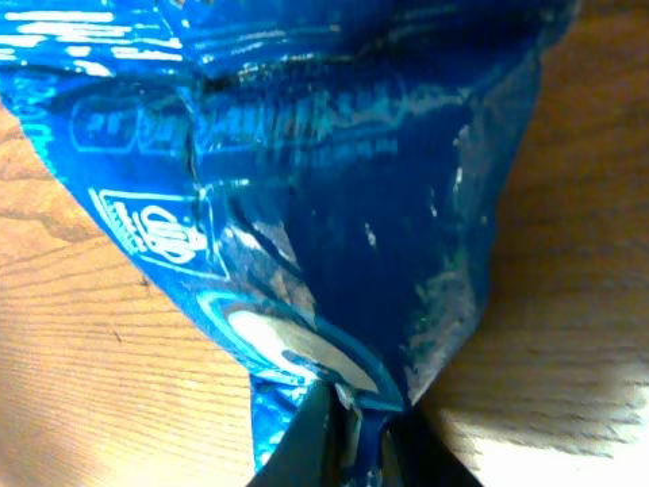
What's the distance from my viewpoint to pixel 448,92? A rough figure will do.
0.05 m
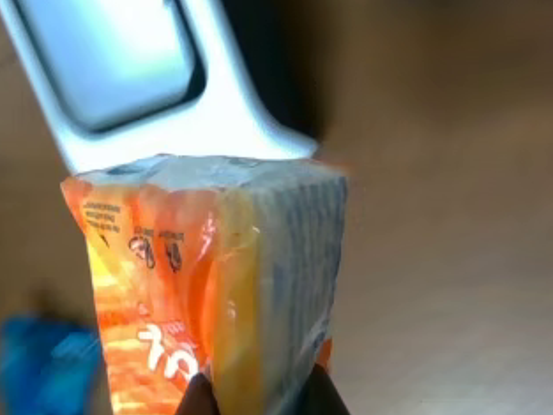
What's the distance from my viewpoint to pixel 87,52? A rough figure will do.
0.20 m
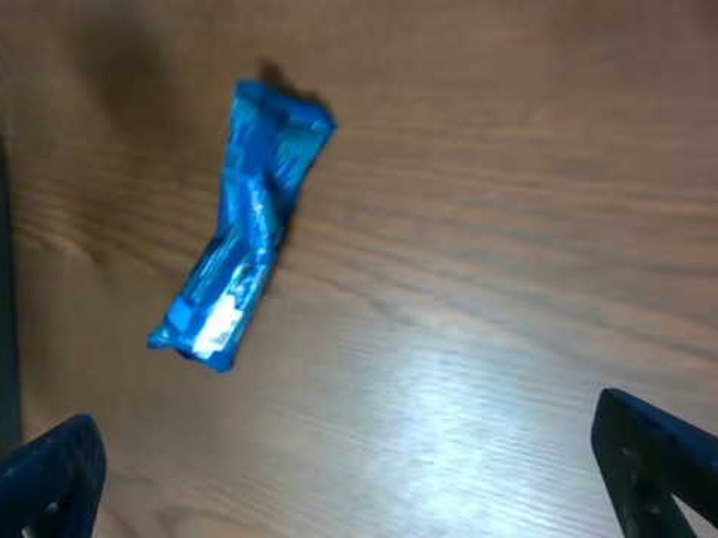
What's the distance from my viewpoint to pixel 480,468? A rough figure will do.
0.28 m
